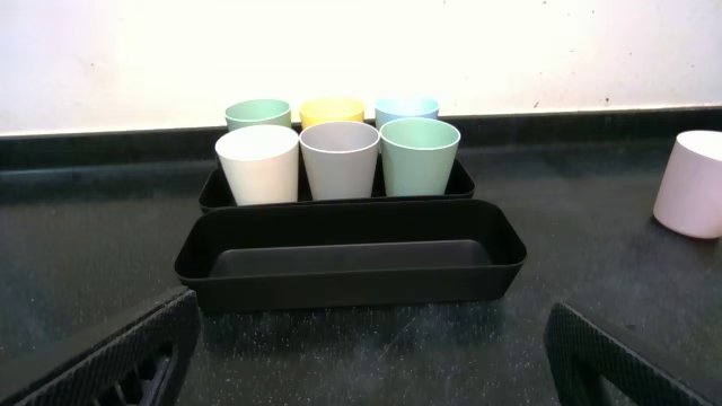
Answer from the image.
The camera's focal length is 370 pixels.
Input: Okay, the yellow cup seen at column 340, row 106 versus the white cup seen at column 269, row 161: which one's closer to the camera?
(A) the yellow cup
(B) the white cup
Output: B
